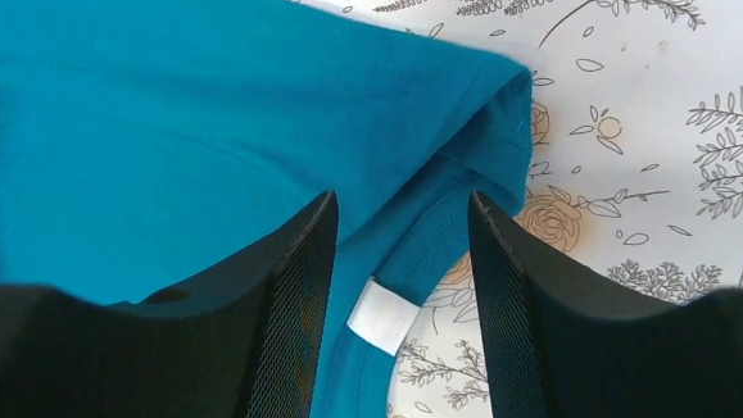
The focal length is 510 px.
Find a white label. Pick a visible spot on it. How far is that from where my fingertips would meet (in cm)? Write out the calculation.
Where the fingertips would meet: pixel (401, 202), depth ≈ 14.9 cm
White label: pixel (381, 318), depth ≈ 20.4 cm
Ahead = object depth − fingertip depth = 20.4 − 14.9 = 5.5 cm
Right of the fingertips ≈ -0.8 cm
Down from the fingertips ≈ 5.4 cm
Total distance = √(ahead² + right² + down²) = √(5.5² + (-0.8)² + 5.4²) = 7.7 cm
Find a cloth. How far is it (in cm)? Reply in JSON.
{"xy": [167, 126], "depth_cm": 19.8}
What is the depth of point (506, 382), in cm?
9.0
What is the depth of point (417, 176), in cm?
18.7
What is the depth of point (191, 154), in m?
0.200
